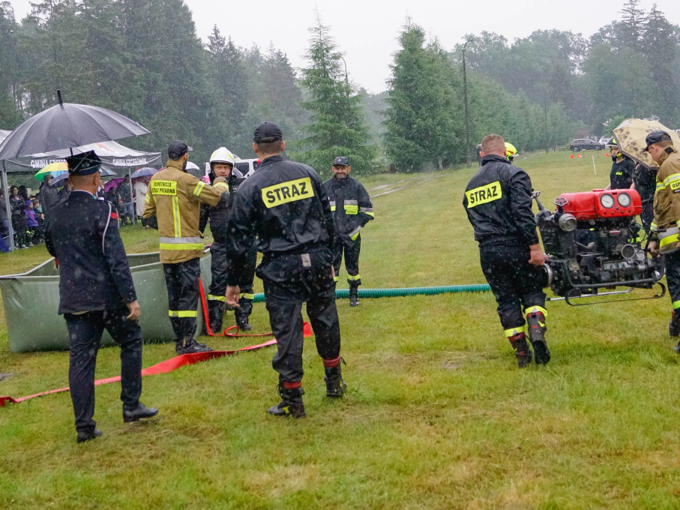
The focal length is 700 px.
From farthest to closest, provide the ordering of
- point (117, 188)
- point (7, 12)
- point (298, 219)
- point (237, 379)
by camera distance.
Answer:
point (7, 12) → point (117, 188) → point (237, 379) → point (298, 219)

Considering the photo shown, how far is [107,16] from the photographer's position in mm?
58210

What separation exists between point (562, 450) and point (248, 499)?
1.96 meters

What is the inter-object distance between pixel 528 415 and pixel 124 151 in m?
22.0

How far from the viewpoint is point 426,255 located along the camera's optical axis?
14240mm

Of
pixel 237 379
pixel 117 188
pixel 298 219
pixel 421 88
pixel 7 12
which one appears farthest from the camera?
pixel 7 12

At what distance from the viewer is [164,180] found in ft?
23.8

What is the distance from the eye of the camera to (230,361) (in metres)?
6.96

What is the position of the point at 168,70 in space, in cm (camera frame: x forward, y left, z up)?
(6316, 1551, 1664)

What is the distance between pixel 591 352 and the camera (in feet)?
21.0

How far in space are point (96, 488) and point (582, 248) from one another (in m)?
4.58

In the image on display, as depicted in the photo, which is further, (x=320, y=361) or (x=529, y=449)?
(x=320, y=361)

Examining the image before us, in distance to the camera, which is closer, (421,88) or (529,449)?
(529,449)

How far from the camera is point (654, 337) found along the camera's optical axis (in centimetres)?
681

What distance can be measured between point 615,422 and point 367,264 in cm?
911

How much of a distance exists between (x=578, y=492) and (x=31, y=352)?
6243 mm

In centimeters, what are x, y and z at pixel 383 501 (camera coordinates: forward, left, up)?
(390, -24, -138)

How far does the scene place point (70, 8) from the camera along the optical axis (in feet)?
187

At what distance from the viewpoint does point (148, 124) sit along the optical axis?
188 ft

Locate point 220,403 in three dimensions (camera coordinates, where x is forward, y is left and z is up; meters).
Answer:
(5.71, 0.98, -1.22)

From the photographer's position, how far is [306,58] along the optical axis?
48.6 m

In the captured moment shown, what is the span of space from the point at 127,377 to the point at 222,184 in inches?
123

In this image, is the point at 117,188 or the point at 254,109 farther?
the point at 254,109
